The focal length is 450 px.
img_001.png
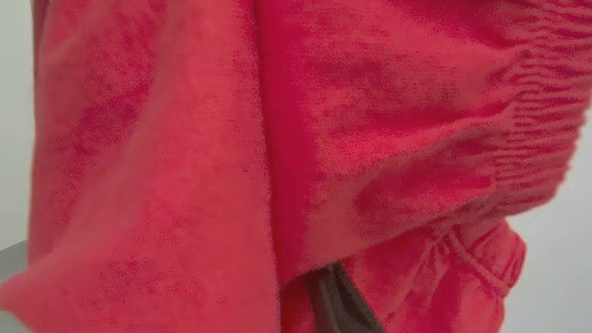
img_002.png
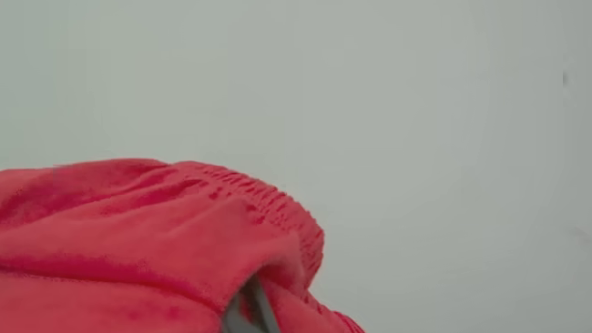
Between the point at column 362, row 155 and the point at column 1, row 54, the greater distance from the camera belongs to the point at column 1, row 54.
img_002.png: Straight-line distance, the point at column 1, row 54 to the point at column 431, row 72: 68.0 centimetres.
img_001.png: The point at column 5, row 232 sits 70.1 centimetres from the camera.
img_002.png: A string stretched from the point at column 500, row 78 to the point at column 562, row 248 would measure 19.4 centimetres.
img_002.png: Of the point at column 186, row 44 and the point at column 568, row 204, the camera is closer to the point at column 568, row 204.
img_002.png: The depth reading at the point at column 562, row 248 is 51.1 centimetres.
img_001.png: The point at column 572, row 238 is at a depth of 53.4 centimetres.
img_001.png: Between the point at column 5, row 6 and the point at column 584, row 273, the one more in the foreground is the point at column 584, row 273.
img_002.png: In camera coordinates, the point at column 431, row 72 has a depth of 52.1 centimetres.
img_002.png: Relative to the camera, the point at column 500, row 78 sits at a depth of 50.2 centimetres.
